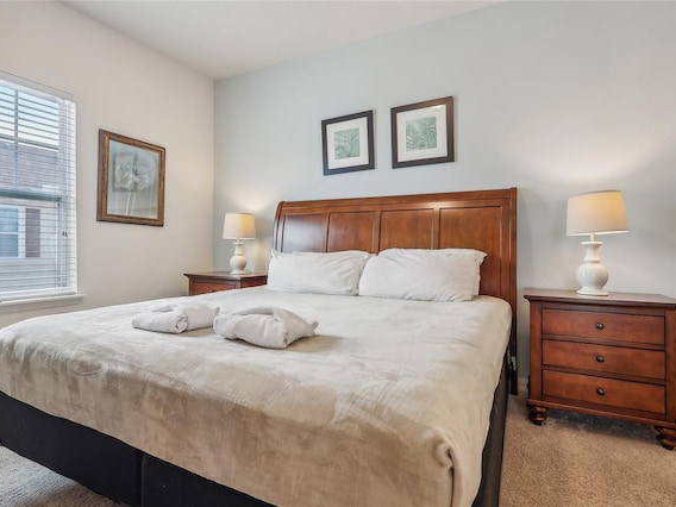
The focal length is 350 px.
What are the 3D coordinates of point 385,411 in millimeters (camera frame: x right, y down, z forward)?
(100, 334, 730)

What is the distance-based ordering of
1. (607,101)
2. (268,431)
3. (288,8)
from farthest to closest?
(288,8)
(607,101)
(268,431)

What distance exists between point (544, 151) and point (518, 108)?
1.24ft

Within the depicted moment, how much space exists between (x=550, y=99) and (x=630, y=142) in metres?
0.59

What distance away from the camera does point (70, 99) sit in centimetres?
276

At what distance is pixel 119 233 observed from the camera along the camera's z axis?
3.12 m

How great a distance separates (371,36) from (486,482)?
331 centimetres

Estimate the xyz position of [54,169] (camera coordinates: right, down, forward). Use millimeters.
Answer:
(-2148, -636, 2705)

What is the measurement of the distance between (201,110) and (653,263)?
4.25m

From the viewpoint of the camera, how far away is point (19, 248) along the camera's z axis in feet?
8.31

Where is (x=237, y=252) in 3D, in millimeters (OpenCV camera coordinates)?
(-989, -5, 3463)

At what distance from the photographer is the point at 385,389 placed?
2.62 ft

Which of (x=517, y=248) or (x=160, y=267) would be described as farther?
(x=160, y=267)

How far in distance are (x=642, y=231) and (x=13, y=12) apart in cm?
444

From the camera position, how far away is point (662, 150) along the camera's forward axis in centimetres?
212

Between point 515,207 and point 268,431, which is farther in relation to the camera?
point 515,207

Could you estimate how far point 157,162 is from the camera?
342 cm

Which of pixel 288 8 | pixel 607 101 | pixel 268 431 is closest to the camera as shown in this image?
pixel 268 431

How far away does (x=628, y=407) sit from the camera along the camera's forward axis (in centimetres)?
181

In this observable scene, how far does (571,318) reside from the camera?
76.5 inches

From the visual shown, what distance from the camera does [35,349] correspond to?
134 centimetres

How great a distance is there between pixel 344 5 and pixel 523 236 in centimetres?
221

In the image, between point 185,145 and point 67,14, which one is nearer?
point 67,14
